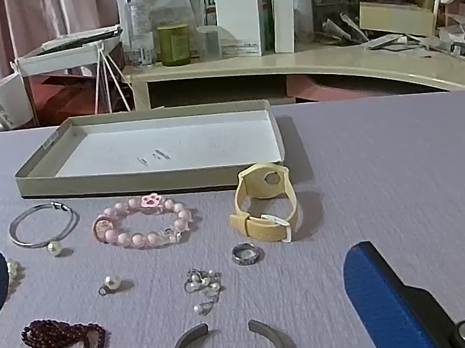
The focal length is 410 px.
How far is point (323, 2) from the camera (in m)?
1.087
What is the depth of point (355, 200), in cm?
35.4
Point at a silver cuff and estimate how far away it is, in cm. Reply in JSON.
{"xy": [256, 326], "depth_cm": 24.1}
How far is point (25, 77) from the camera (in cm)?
89.8
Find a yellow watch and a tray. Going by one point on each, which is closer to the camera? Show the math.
Yellow watch: pixel (263, 181), depth ≈ 36.9 cm
Tray: pixel (186, 149), depth ≈ 50.7 cm
Comparison: 36.9 < 50.7
Closer to the camera: yellow watch
